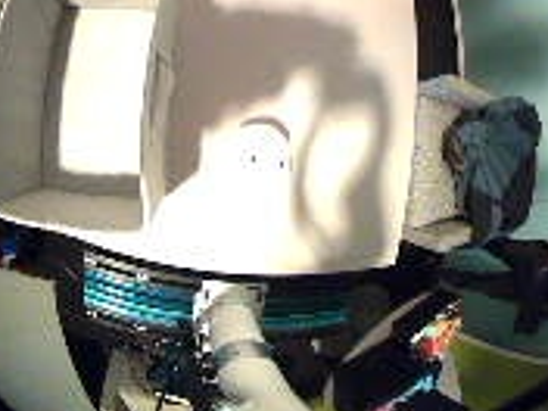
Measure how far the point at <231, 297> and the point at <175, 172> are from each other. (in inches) 11.0 inches
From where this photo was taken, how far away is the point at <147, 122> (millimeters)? 224 millimeters
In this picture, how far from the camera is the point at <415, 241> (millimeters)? 1053 millimeters
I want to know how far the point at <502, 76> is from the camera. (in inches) 49.7 inches
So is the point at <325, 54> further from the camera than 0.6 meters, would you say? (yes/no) no
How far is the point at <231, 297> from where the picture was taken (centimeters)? 51.1 centimeters
